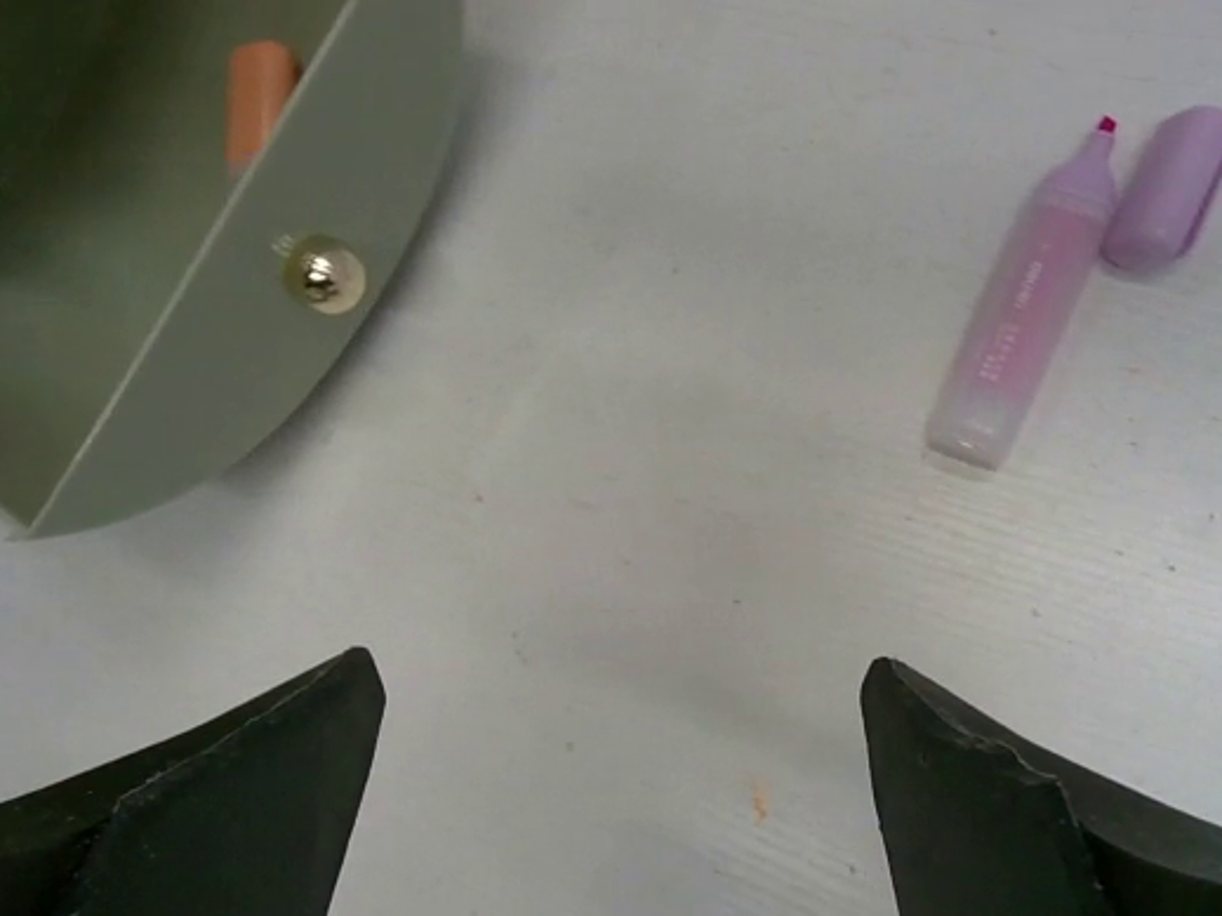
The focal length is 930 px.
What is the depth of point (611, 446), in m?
0.304
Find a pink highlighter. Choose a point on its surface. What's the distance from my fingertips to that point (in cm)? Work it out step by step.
Where the fingertips would meet: pixel (618, 681), depth: about 14.9 cm
Pink highlighter: pixel (1037, 283), depth: about 26.4 cm
Ahead = object depth - fingertip depth = 26.4 - 14.9 = 11.5 cm
Right of the fingertips: about 11.5 cm
Down from the fingertips: about -10.1 cm
Total distance = sqrt(ahead^2 + right^2 + down^2) = sqrt(11.5^2 + 11.5^2 + (-10.1)^2) = 19.1 cm
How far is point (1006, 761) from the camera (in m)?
0.100
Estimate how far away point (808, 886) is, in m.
0.276
